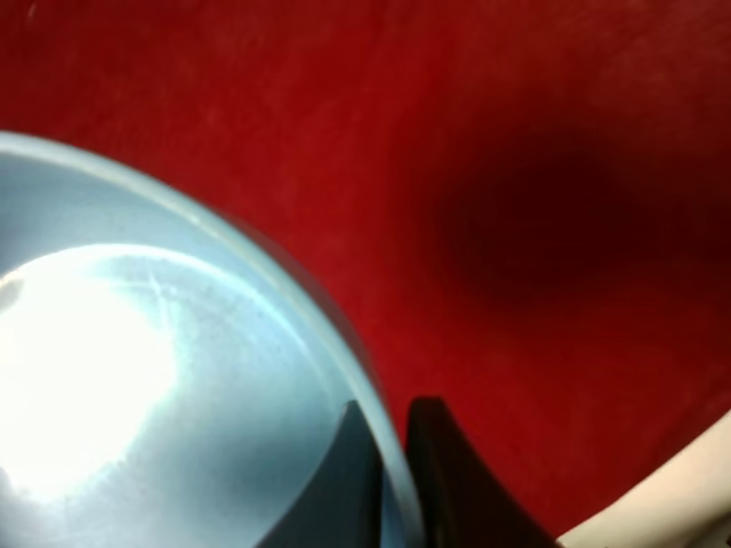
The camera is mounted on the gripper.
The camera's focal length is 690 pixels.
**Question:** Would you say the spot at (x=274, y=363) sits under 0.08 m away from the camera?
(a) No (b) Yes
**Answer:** (a) No

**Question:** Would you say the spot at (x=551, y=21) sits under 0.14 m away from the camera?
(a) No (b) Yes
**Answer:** (a) No

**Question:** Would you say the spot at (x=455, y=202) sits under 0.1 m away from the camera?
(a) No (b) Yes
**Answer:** (a) No

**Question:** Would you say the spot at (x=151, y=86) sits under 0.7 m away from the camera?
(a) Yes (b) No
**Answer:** (a) Yes

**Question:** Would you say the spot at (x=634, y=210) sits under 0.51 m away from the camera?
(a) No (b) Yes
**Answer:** (b) Yes

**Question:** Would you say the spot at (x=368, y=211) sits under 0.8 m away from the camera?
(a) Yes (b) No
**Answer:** (a) Yes

